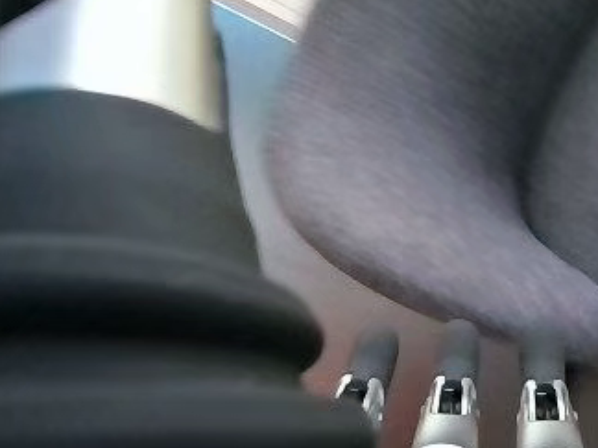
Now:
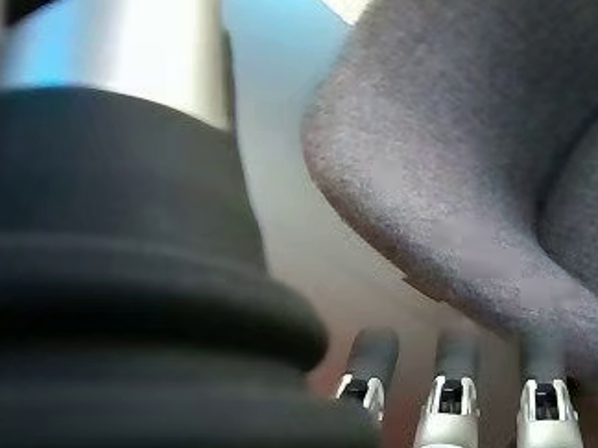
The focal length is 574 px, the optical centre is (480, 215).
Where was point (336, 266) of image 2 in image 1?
[337, 283]
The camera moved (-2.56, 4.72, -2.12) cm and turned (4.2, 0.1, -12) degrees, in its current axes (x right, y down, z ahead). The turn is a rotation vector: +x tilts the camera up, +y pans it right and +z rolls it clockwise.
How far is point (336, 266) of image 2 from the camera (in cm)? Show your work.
Match in image 1: (337, 283)
Lens distortion: small
Corrected for the turn = (337, 283) rotated by (-4.2, -0.1, 12) degrees = (319, 294)
Disparity in y = 294 - 266 = 28 px
Pixels from centre = 294 - 215 = 79 px
Depth = (focal length × move down - pixels from centre × move ahead) / disparity = (574 × 4.72 - 79 × (-2.12)) / 28 = (2709.28 - (-167.48)) / 28 = 2876.76 / 28 = 102.7 cm
